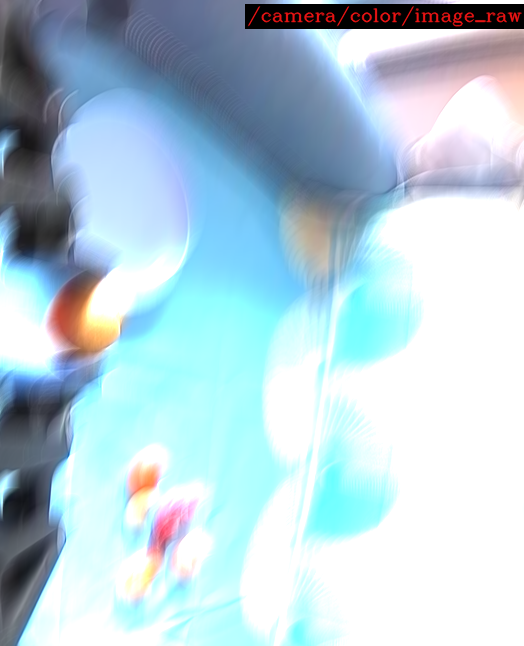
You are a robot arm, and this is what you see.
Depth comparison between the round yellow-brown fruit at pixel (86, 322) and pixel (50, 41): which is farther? Pixel (50, 41).
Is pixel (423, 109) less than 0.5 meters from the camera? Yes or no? No.
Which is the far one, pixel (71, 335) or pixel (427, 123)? Pixel (427, 123).
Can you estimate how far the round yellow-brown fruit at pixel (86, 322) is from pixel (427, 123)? Approximately 1.167 meters.
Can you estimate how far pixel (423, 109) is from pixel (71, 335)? Approximately 1.199 meters.
